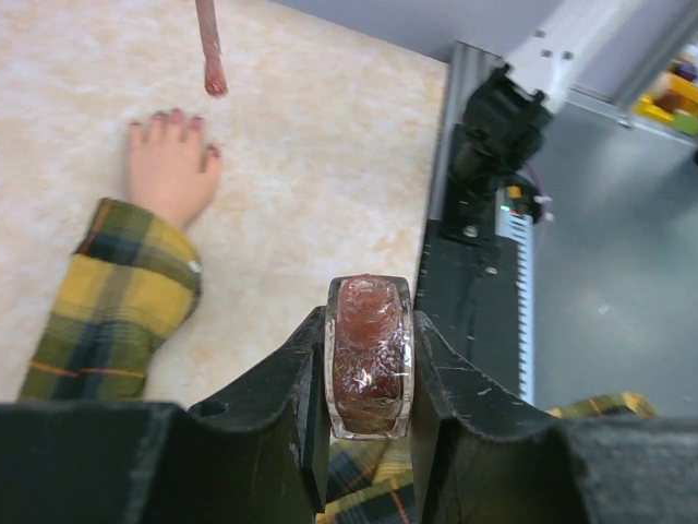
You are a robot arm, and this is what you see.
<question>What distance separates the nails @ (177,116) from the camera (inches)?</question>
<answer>Approx. 19.9in</answer>
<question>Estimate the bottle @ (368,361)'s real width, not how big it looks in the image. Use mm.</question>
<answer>Approx. 20mm</answer>
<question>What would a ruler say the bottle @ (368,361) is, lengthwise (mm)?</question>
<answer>Approx. 39mm</answer>
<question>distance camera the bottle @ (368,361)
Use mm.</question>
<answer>Approx. 105mm</answer>
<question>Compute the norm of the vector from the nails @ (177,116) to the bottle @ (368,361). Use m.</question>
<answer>Approx. 0.486m</answer>
